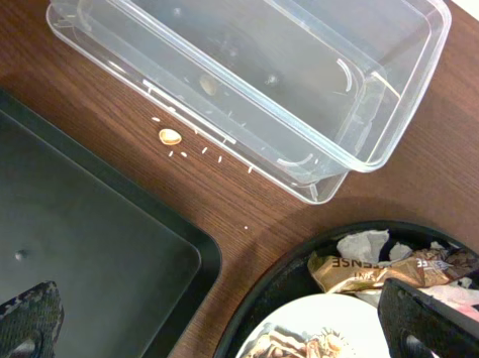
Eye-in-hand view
which closer to fingertip, the gold wrapper at <432, 267> or the plate at <319, 313>
The plate.
How far is the shallow black tray at <286, 283> from me, looking through this camera? I need it in centimetres. No need to be exact. Say it as you would aloud.
Thirty centimetres.
distance left right from fingers to the shallow black tray at <286, 283>? I need it in centimetres. No need to be exact. Say it as you would aloud.
Right by six centimetres.
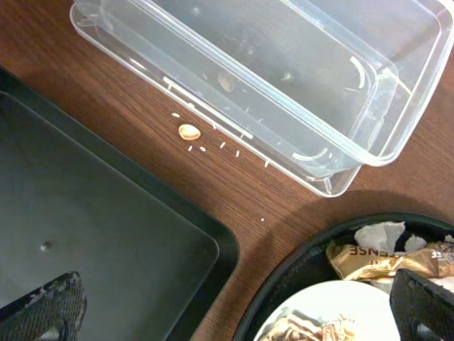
which closer to fingertip, the plate at <353, 300> or the gold wrapper at <444, 259>
The plate.
How far is the shallow black tray at <305, 269> from me, looking through this camera? I need it in centimetres. No need to be exact. Say it as you would aloud.
Thirty centimetres.
distance left right from fingers to the shallow black tray at <305, 269>? I need it in centimetres. No need to be exact. Say it as you would aloud.
Right by six centimetres.
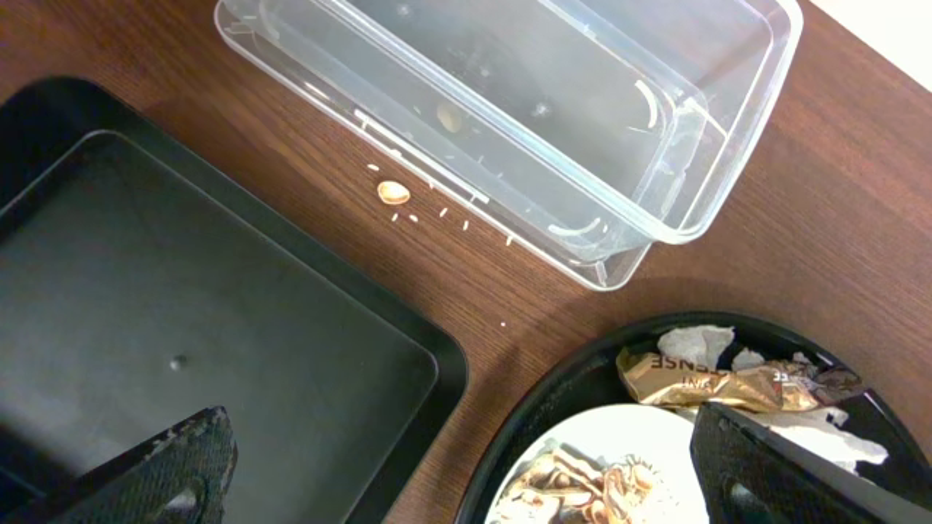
How far is the plate at <616, 434> from me, looking through this camera? I need it in centimetres. No need to be exact. Say it as you would aloud.
Twenty-eight centimetres.
distance left right from fingers to the gold wrapper at <664, 380>? I need it in centimetres. No need to be exact. Say it as you would aloud.
Right by eleven centimetres.
